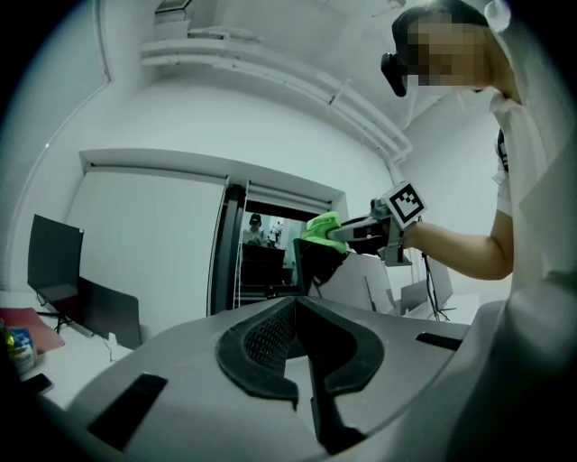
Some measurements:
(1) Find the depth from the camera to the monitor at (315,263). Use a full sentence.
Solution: The monitor at (315,263) is at a depth of 0.20 m.
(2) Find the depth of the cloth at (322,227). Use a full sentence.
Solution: The cloth at (322,227) is at a depth of 0.28 m.
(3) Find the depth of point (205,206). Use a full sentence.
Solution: Point (205,206) is at a depth of 0.73 m.
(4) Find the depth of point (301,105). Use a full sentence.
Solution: Point (301,105) is at a depth of 1.23 m.
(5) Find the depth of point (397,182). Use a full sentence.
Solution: Point (397,182) is at a depth of 1.57 m.
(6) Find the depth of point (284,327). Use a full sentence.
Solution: Point (284,327) is at a depth of 0.09 m.
